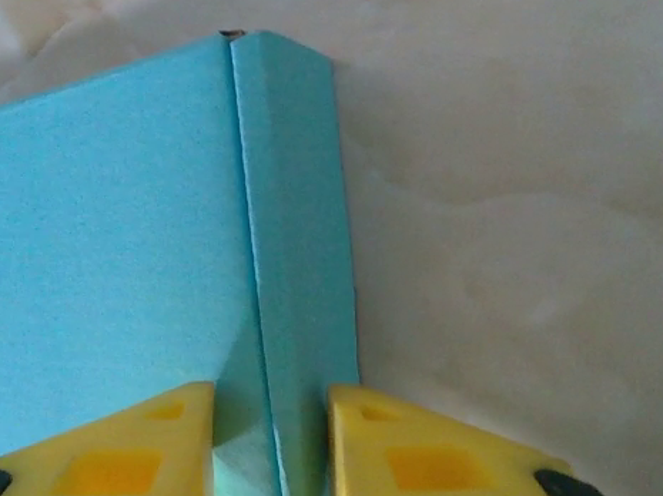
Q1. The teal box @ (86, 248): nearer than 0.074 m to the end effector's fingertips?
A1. Yep

